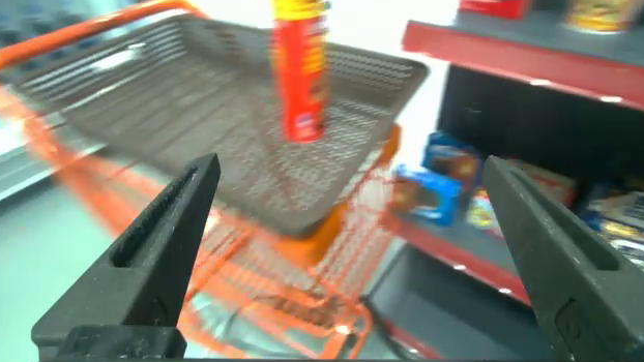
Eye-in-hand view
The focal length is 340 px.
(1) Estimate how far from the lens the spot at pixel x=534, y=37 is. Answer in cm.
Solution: About 45.1 cm
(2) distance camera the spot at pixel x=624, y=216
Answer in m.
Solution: About 0.570 m
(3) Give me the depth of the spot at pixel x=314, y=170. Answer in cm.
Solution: About 46.8 cm
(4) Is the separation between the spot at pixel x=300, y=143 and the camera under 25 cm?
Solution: No
